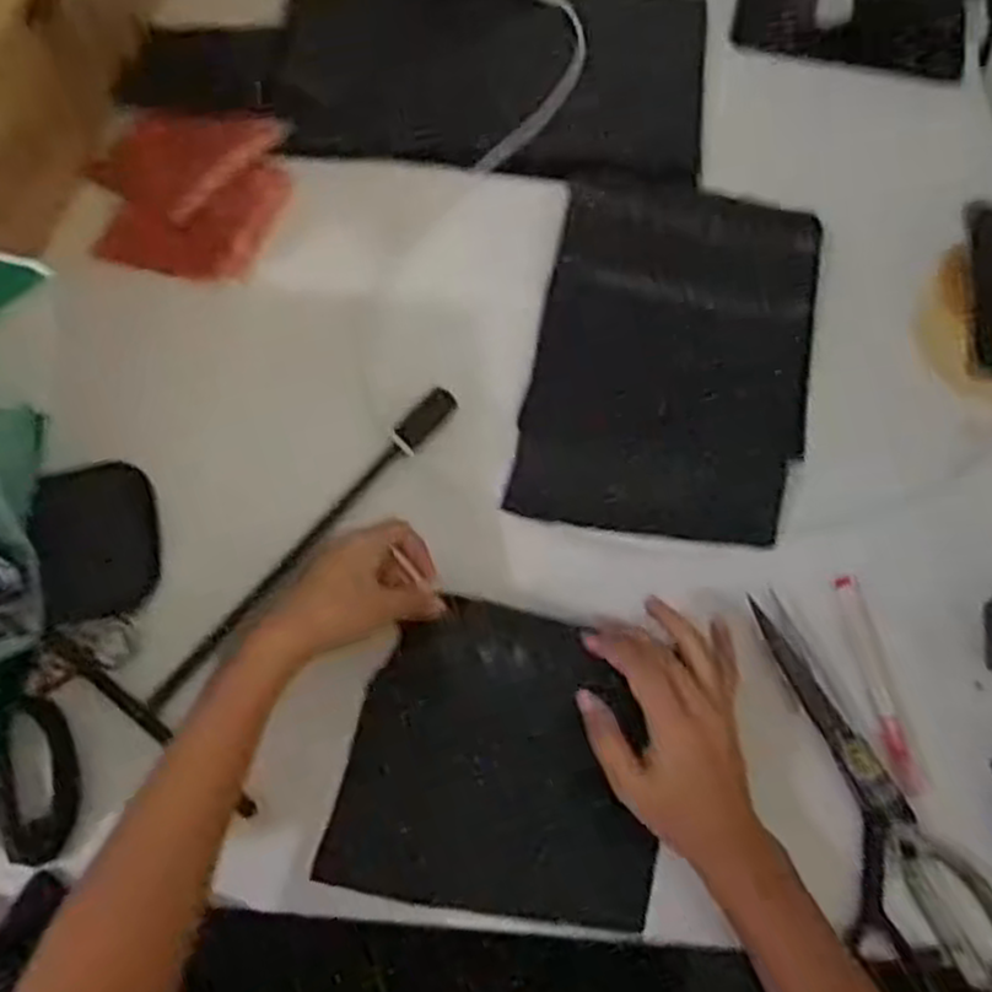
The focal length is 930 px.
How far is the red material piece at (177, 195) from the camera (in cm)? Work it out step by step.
Edge pixels: (89, 177), (290, 177)
True size parallel to the image plane ≈ 16.2 cm
Size in pixels = 290 - 89 = 201 px
Distance = focal length · true size / size in pixels = 930 · 16.2 / 201 = 75.0 cm
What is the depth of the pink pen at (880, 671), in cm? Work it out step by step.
Edge pixels: (840, 575), (916, 795)
True size parallel to the image plane ≈ 14.6 cm
Size in pixels = √((916 - 840)² + (795 - 575)²) = 233 px
Distance = focal length · true size / size in pixels = 930 · 14.6 / 233 = 58.3 cm
